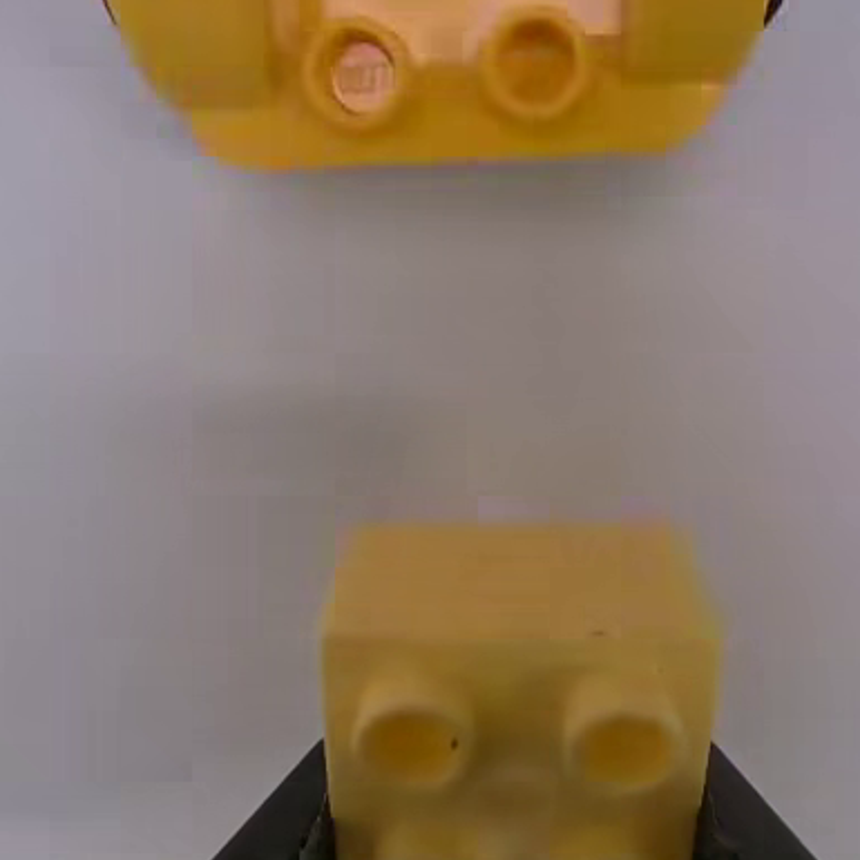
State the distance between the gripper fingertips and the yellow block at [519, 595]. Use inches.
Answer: 1.0 inches, roughly.
